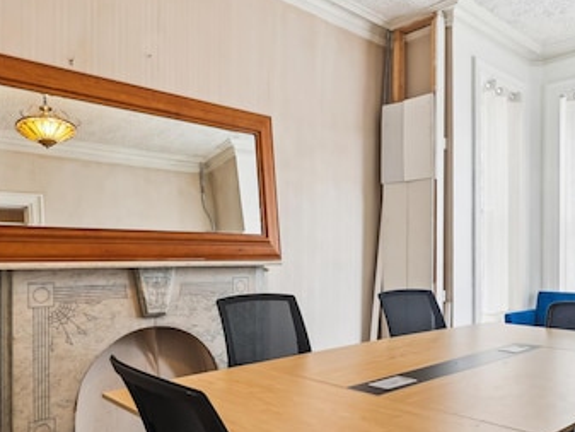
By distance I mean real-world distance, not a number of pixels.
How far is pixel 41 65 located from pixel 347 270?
2528 mm

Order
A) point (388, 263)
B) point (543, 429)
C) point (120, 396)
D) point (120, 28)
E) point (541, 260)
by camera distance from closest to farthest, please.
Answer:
point (543, 429), point (120, 396), point (120, 28), point (388, 263), point (541, 260)

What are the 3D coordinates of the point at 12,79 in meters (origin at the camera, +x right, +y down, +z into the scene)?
(-1.26, -0.62, 2.52)

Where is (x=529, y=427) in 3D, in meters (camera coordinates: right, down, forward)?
(0.64, 0.56, 1.28)

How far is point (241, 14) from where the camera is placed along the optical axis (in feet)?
11.5

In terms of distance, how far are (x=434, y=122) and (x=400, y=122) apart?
32 centimetres

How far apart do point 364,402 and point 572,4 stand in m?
4.15

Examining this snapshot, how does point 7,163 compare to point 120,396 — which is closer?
point 120,396

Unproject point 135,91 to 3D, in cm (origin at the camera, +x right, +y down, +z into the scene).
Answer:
(-82, -67, 293)

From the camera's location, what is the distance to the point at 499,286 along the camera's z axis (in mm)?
4771

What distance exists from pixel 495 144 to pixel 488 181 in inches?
15.2

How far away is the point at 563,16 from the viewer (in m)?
4.48

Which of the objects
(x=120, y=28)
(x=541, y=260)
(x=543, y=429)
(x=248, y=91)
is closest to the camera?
(x=543, y=429)

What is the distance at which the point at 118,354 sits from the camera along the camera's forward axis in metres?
2.85

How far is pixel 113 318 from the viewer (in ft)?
8.62

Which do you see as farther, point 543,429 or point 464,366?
point 464,366

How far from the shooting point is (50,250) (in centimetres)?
248

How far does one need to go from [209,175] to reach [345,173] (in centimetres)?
142

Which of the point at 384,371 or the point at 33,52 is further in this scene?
the point at 33,52

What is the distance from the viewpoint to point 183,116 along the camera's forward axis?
3097 mm

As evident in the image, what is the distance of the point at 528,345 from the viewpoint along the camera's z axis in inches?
96.6

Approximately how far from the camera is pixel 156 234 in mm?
2836

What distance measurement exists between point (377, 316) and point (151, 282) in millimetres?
2187
